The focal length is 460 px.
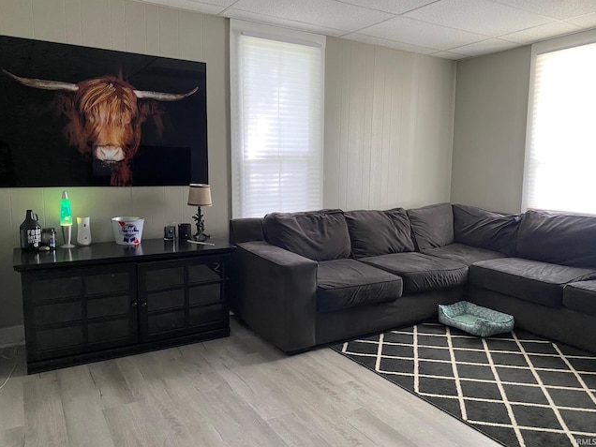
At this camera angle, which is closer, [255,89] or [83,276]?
[83,276]

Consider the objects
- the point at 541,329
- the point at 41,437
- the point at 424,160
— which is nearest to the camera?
the point at 41,437

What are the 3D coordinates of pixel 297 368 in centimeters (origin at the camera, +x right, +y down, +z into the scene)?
(0, 89, 280)

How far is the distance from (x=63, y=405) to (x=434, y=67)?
4.46 m

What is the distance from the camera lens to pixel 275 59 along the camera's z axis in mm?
3821

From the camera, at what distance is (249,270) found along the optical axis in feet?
10.9

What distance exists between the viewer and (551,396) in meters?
2.48

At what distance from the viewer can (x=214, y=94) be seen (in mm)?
3618

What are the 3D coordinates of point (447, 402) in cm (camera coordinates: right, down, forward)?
(79, 94, 241)

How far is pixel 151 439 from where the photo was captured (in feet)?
6.81

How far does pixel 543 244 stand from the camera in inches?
150

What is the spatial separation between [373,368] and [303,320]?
0.52 m

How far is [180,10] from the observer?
339 cm

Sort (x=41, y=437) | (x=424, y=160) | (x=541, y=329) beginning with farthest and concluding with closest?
(x=424, y=160), (x=541, y=329), (x=41, y=437)

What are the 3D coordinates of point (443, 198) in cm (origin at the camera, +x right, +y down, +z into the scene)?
(164, -28, 514)

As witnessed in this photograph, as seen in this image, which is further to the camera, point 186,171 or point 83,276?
point 186,171

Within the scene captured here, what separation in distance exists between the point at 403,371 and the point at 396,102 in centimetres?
284

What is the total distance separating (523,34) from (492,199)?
62.0 inches

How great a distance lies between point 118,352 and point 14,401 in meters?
0.63

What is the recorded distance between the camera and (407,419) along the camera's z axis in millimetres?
2255

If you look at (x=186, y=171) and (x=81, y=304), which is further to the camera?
(x=186, y=171)

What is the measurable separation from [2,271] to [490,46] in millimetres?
4459

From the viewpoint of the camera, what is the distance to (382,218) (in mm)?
4203
